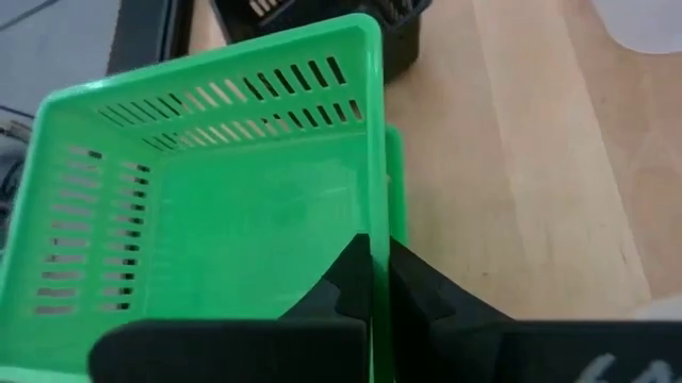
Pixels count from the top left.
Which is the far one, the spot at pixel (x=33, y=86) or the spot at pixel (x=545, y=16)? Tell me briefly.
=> the spot at pixel (x=33, y=86)
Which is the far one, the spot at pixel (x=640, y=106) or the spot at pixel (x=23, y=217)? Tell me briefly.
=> the spot at pixel (x=640, y=106)
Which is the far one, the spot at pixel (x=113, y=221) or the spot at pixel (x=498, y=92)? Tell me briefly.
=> the spot at pixel (x=498, y=92)
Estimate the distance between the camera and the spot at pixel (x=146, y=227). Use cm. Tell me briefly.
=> 18.7 cm or so.
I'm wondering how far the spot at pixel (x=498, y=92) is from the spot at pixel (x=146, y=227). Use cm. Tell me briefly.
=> Looks like 21.5 cm.
